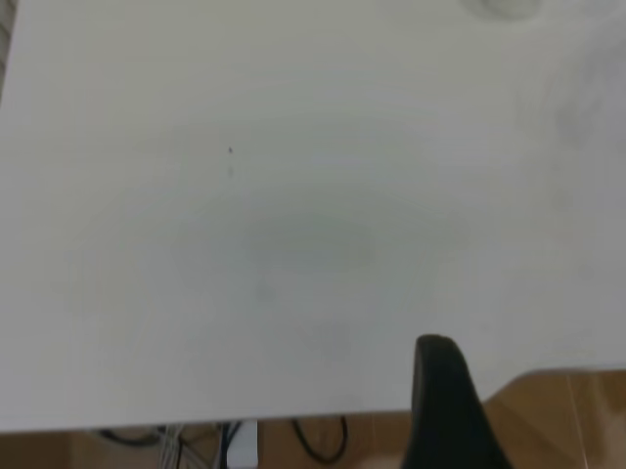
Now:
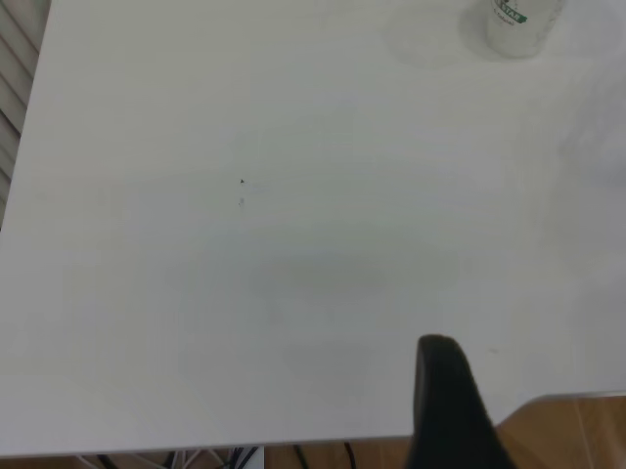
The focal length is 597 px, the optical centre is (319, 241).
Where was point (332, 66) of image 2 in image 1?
[323, 30]
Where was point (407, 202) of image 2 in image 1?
[400, 174]
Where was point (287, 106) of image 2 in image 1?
[277, 73]
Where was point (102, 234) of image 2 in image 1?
[89, 207]
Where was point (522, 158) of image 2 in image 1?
[519, 127]
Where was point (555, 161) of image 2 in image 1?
[551, 130]
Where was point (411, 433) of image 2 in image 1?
[402, 406]
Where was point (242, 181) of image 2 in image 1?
[230, 148]
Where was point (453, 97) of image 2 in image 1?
[449, 62]
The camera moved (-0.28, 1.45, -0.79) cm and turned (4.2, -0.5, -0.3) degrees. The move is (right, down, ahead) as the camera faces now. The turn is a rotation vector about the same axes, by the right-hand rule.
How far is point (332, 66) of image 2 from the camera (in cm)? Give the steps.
Same point in image 1: (323, 30)
Lens distortion: small
Without the rotation = (323, 30) rotated by (-4.2, 0.5, 0.3) degrees = (329, 78)
Shift in y = 78 − 66 = 12 px
Pixels from centre = 78 − 241 = -163 px
Depth = (focal length × move down − pixels from centre × move ahead) / shift = (597 × 1.45 − (-163) × (-0.79)) / 12 = (865.65 − 128.77) / 12 = 736.88 / 12 = 61.4 cm
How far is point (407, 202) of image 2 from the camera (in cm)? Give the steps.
Same point in image 1: (400, 174)
Lens distortion: small
Without the rotation = (400, 174) rotated by (-4.2, 0.5, 0.3) degrees = (405, 218)
Shift in y = 218 − 202 = 16 px
Pixels from centre = 218 − 241 = -23 px
Depth = (focal length × move down − pixels from centre × move ahead) / shift = (597 × 1.45 − (-23) × (-0.79)) / 16 = (865.65 − 18.17) / 16 = 847.48 / 16 = 53.0 cm
